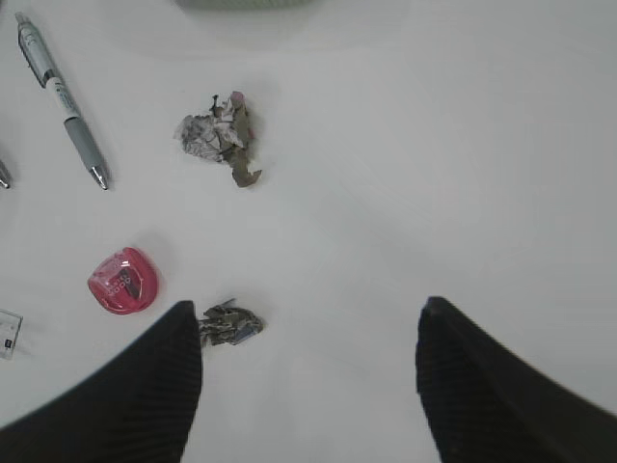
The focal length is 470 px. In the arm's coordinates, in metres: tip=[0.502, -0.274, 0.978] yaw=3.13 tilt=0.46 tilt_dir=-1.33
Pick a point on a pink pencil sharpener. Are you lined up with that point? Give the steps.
Pink pencil sharpener: at (122, 284)
Going straight down, the gripper lands at: (336, 258)
Gap right in the picture ~ -0.139 m
Gap up in the picture ~ -0.016 m
Picture right, in the arm's axes = (cos(yaw), sin(yaw)) = (cos(3.13), sin(3.13)) = (-1.000, 0.012)
Picture up, in the arm's axes = (-sin(yaw), cos(yaw)) = (-0.012, -1.000)
Move = gap right * picture right + gap up * picture up = -0.139 * (-1.000, 0.012) + (-0.016) * (-0.012, -1.000) = (0.139, 0.014) m
Target = tip + move = (0.502, -0.274) + (0.139, 0.014) = (0.641, -0.260) m
Distance to move = sqrt(0.139**2 + 0.014**2) = 0.140 m
Lined up (within 0.02 m)? 0.140 >= 0.02, so no
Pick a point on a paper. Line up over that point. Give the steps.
Paper: at (217, 137)
Going straight down, the gripper lands at: (336, 258)
Gap right in the picture ~ -0.080 m
Gap up in the picture ~ 0.081 m
Picture right, in the arm's axes = (cos(yaw), sin(yaw)) = (cos(3.13), sin(3.13)) = (-1.000, 0.012)
Picture up, in the arm's axes = (-sin(yaw), cos(yaw)) = (-0.012, -1.000)
Move = gap right * picture right + gap up * picture up = -0.080 * (-1.000, 0.012) + 0.081 * (-0.012, -1.000) = (0.079, -0.082) m
Target = tip + move = (0.502, -0.274) + (0.079, -0.082) = (0.581, -0.356) m
Distance to move = sqrt(0.079**2 + (-0.082)**2) = 0.114 m
Lined up already (within 0.02 m)? 0.114 >= 0.02, so no
